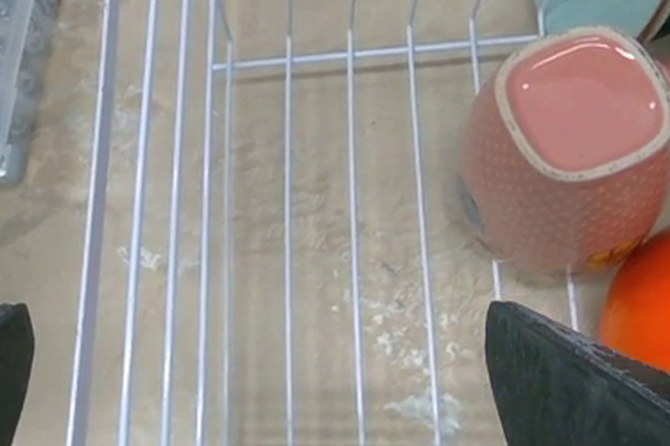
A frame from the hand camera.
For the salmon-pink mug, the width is 7 cm.
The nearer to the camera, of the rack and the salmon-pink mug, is the salmon-pink mug.
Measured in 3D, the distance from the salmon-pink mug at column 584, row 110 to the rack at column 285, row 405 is 20 cm.
